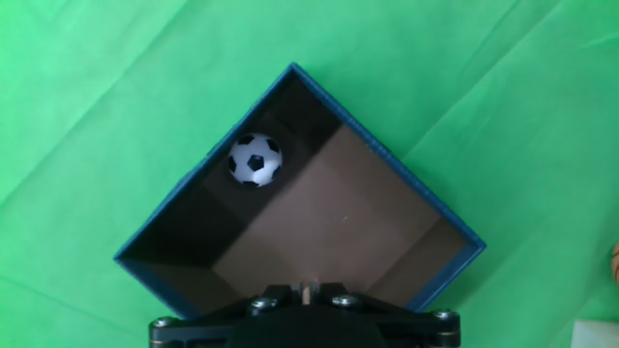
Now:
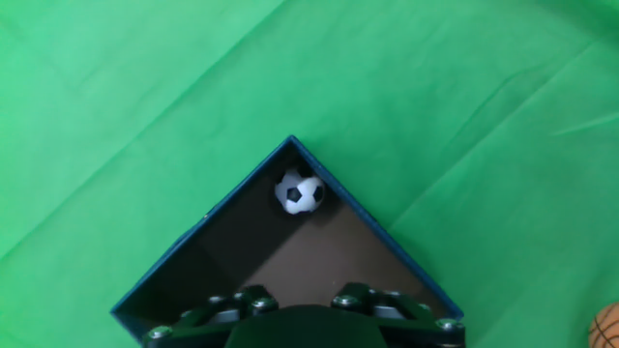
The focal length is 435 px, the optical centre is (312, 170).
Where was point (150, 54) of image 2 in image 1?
out of view
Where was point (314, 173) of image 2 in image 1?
[321, 105]
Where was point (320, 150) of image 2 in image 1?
[326, 78]
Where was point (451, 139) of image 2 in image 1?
[469, 58]
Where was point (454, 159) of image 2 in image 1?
[472, 80]
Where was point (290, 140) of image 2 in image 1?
[292, 68]
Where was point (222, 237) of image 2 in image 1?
[227, 177]
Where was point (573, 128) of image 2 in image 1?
[603, 38]
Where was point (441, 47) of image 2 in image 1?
out of view
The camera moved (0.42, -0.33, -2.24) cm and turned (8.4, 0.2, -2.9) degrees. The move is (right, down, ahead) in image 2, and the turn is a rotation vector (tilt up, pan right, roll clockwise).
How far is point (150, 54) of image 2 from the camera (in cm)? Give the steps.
In image 1: out of view, so can't triangulate
Depth ≈ 33.0 cm
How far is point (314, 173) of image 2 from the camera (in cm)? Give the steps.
In image 1: (321, 105)
Lens distortion: small
With the camera's turn undone = (321, 105) rotated by (-8.4, -0.2, 2.9) degrees = (321, 170)
Parallax in x = 321 − 314 = 7 px, too small to triangulate
Depth ≈ 29.7 cm
